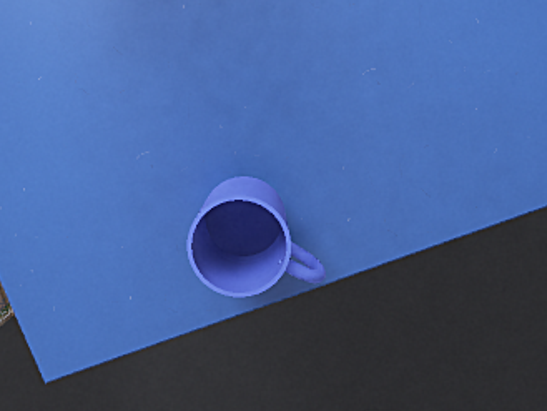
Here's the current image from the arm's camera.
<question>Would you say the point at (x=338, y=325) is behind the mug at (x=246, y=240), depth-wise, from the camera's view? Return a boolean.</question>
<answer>true</answer>
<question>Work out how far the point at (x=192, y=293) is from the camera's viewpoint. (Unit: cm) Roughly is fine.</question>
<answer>roughly 49 cm</answer>
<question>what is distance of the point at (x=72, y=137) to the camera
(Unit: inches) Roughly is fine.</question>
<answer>roughly 18 in</answer>
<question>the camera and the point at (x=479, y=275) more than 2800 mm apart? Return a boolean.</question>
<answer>false</answer>
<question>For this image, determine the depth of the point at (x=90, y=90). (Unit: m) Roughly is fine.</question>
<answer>roughly 0.46 m</answer>
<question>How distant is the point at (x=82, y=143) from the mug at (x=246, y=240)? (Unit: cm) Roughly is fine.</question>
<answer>roughly 16 cm</answer>
